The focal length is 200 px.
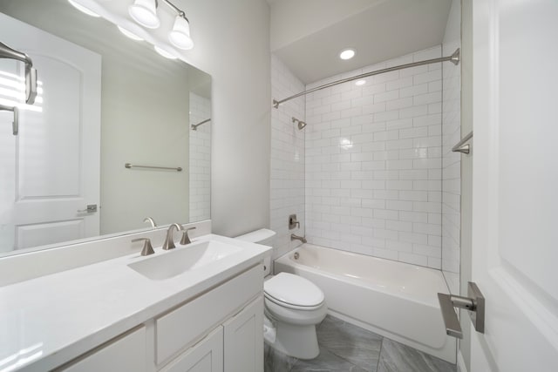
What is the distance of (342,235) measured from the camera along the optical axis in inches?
93.4

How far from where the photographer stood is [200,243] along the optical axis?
1.19m

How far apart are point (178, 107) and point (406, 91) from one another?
2116 mm

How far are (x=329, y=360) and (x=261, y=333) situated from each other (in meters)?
0.69

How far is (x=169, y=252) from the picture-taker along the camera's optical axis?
3.41 ft

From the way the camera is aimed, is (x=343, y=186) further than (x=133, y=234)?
Yes

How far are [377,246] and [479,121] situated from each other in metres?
1.98

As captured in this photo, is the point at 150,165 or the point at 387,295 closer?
the point at 150,165

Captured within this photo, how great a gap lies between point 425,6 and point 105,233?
8.19ft

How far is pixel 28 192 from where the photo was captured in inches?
30.5

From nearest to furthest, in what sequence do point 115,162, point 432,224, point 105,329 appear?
point 105,329, point 115,162, point 432,224

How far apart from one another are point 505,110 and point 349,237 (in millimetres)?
2141

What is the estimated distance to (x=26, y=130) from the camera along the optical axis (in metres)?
0.76

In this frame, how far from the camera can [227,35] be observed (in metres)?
1.58

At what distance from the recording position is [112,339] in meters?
0.51

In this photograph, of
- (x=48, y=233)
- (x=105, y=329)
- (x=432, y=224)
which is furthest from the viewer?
(x=432, y=224)

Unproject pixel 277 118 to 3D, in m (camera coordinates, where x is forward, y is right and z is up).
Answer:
(2.15, -0.01, 0.72)

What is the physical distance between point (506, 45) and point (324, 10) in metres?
1.78

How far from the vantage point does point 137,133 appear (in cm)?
109

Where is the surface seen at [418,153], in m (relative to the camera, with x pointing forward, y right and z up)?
(1.96, 1.36, 0.32)

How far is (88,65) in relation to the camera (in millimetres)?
921

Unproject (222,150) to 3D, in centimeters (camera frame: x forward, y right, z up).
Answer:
(156, -44, 28)
